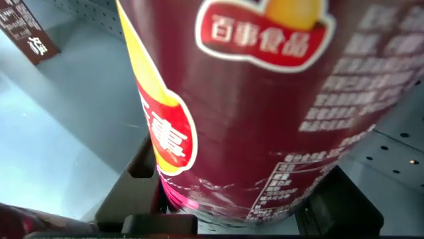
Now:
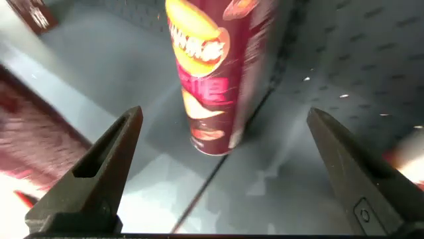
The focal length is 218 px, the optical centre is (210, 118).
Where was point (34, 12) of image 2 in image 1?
[30, 38]
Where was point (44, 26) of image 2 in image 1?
[42, 53]
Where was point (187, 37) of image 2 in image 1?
moved
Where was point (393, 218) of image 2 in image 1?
on the gripper
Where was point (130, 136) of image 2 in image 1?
on the gripper
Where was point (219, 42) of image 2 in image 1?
moved
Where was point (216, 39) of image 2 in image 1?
moved
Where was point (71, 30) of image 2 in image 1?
[73, 57]
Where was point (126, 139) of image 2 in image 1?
on the gripper
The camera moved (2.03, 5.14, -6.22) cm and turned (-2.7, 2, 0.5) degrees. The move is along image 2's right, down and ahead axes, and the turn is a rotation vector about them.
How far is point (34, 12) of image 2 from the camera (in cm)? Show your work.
Same point in image 1: (30, 38)
Lens distortion: small
With the camera's turn undone = (30, 38) rotated by (2.7, -2, -0.5) degrees = (12, 25)
Shift in x = 12 − 34 = -22 px
Pixels from centre = 12 − 210 = -198 px
Depth = (focal length × move right − pixels from centre × move ahead) ÷ shift = (218 × 2.03 − (-198) × (-6.22)) ÷ (-22) = (442.54 − 1231.56) ÷ (-22) = -789.02 ÷ (-22) = 35.9 cm
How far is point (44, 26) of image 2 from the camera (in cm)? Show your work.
Same point in image 1: (42, 53)
Lens distortion: small
With the camera's turn undone = (42, 53) rotated by (2.7, -2, -0.5) degrees = (26, 41)
Shift in x = 26 − 44 = -18 px
Pixels from centre = 26 − 210 = -184 px
Depth = (focal length × move right − pixels from centre × move ahead) ÷ shift = (218 × 2.03 − (-184) × (-6.22)) ÷ (-18) = (442.54 − 1144.48) ÷ (-18) = -701.94 ÷ (-18) = 39.0 cm
